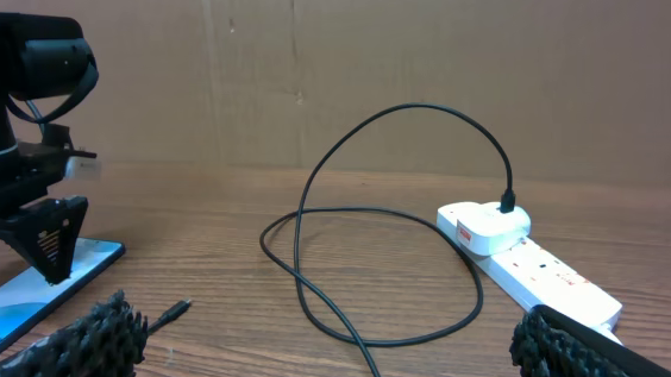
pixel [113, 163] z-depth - 700 millimeters
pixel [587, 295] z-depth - 322 millimeters
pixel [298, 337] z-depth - 327 millimeters
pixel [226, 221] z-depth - 503 millimeters
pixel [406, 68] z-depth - 558 millimeters
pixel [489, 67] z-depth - 537 millimeters
